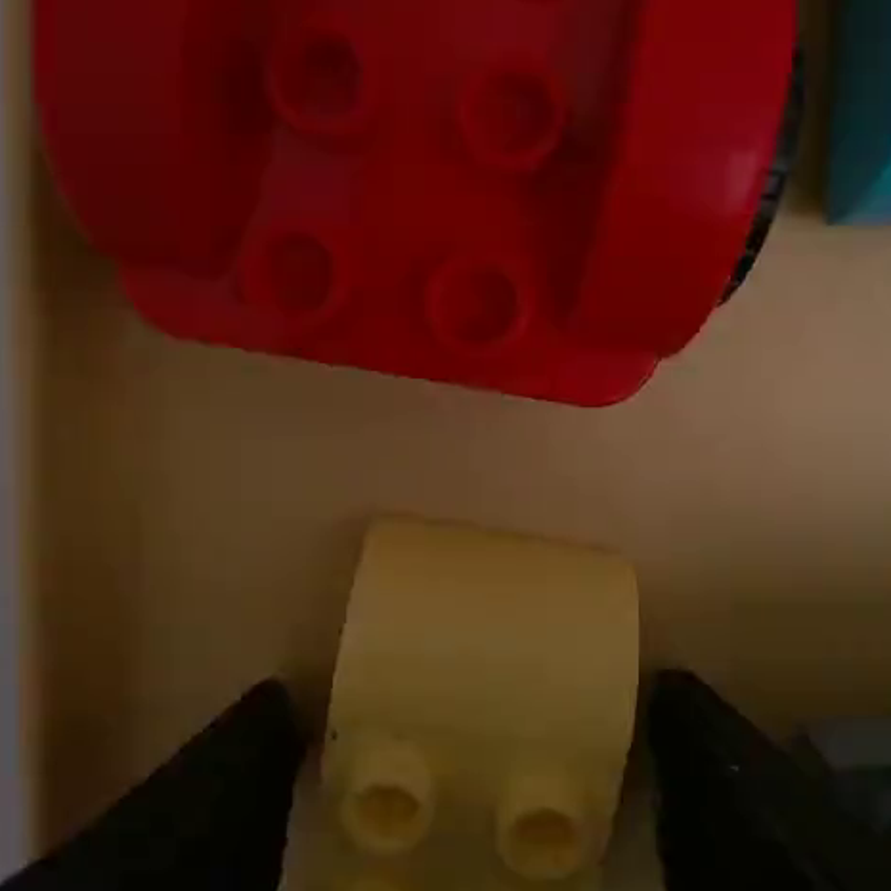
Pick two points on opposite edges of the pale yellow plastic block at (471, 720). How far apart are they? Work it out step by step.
True size ≈ 3.2 cm
Edge pixels: (331, 703), (629, 740)
Size in the image = √((629 - 331)² + (740 - 703)²) = 300 px
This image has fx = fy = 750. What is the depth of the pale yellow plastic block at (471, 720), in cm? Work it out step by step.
Distance = focal length · true size / size in the image = 750 · 3.2 / 300 = 8.0 cm
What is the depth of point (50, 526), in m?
0.088
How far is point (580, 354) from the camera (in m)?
0.068
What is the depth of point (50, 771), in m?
0.095
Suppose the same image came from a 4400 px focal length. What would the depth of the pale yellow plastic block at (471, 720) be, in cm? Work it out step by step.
Distance = focal length · true size / size in the image = 4400 · 3.2 / 300 = 46.9 cm
